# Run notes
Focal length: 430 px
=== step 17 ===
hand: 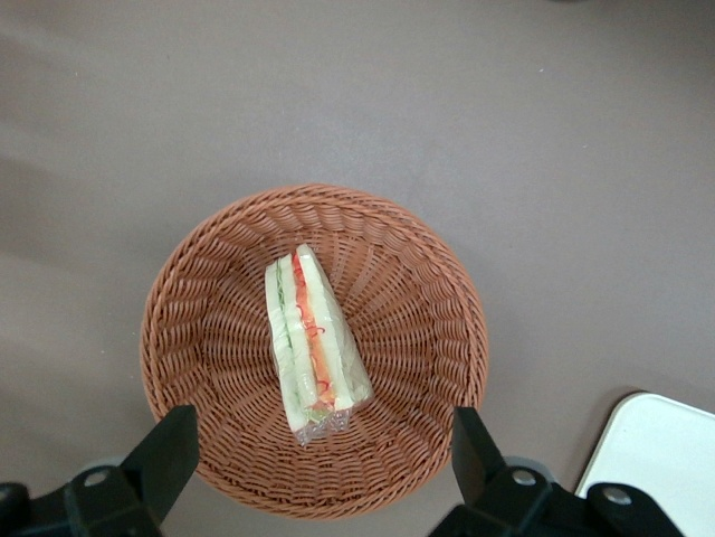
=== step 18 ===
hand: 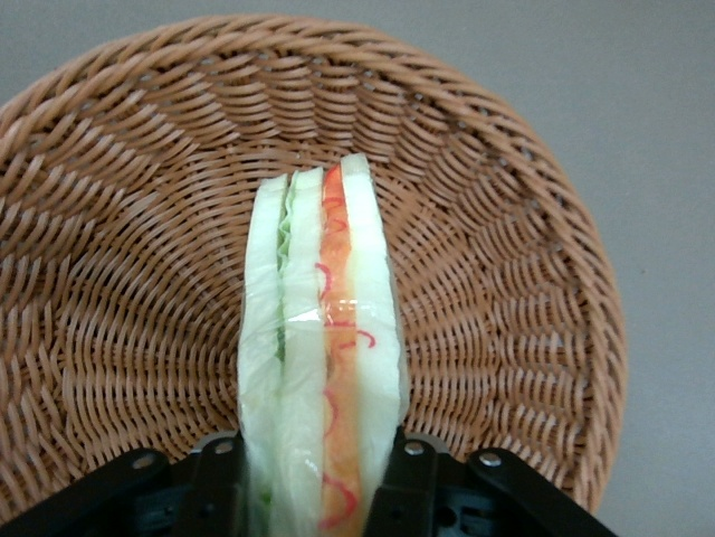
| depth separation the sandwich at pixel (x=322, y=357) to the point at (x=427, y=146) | 65 mm. |
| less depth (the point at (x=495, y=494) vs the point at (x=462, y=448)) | The point at (x=495, y=494). |
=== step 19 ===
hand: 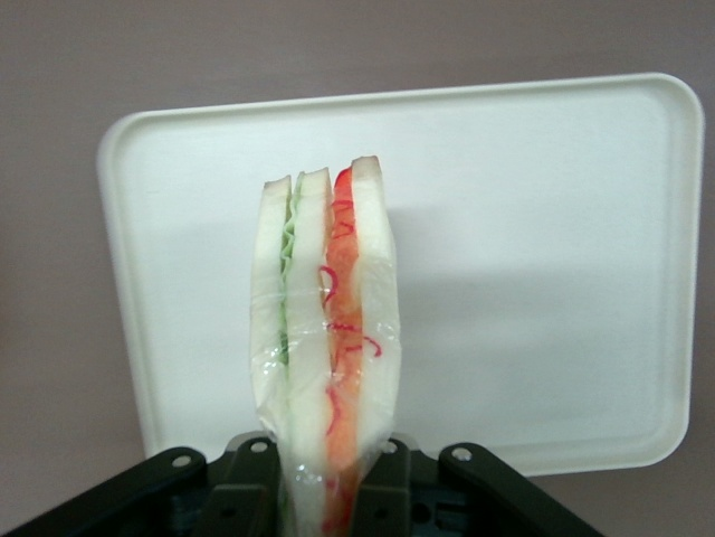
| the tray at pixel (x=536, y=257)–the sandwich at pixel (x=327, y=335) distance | 207 mm. |
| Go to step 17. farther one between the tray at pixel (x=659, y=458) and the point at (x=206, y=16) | The tray at pixel (x=659, y=458). |
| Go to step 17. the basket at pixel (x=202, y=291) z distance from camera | 384 mm. |
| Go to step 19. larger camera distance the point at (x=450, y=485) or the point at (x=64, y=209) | The point at (x=64, y=209). |
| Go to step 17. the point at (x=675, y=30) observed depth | 380 mm. |
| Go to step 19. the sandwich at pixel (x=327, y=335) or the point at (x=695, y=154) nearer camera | The sandwich at pixel (x=327, y=335). |
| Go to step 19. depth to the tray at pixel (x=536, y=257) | 284 mm. |
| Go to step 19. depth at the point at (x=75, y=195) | 277 mm. |
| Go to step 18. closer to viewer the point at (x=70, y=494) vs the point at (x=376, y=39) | The point at (x=70, y=494). |
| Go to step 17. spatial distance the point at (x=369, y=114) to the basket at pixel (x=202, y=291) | 216 mm. |
